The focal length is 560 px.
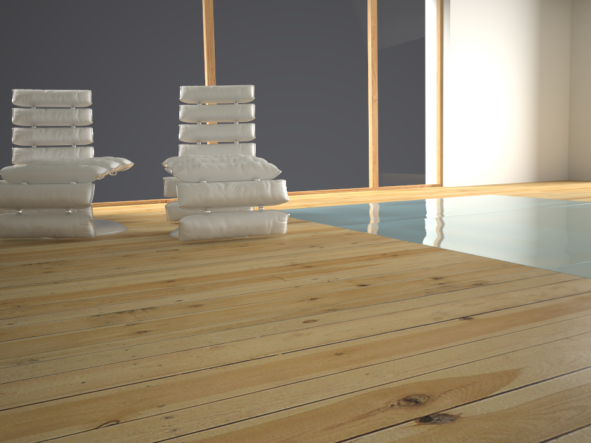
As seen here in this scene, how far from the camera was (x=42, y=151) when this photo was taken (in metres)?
4.18

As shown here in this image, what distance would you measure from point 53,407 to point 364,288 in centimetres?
103

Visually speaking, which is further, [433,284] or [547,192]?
[547,192]

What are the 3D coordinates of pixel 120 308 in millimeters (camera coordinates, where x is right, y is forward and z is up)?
(-505, 1635, -251)

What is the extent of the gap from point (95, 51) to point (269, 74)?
165cm

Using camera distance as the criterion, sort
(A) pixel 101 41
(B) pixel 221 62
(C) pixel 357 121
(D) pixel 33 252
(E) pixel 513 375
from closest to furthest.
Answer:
(E) pixel 513 375 < (D) pixel 33 252 < (A) pixel 101 41 < (B) pixel 221 62 < (C) pixel 357 121

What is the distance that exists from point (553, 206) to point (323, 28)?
2970 mm

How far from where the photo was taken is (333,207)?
4.40m

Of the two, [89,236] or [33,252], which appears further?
[89,236]

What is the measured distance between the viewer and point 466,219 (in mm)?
3511

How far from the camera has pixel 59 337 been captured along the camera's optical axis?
1.39m

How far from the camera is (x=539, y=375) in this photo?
1.09 metres

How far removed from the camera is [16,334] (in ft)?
4.64

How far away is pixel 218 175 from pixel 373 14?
3948 millimetres

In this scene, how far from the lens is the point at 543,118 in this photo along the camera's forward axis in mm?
7208

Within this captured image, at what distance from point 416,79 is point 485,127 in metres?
1.11

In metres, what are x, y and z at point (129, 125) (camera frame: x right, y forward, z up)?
(-1.48, 4.98, 0.85)

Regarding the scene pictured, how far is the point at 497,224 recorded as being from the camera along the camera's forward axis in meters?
3.25

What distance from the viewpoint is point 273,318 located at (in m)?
1.50

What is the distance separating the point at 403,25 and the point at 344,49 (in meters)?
0.85

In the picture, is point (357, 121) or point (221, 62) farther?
point (357, 121)

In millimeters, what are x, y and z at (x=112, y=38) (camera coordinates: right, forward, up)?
(-1594, 4839, 1599)

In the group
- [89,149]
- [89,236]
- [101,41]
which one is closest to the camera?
[89,236]
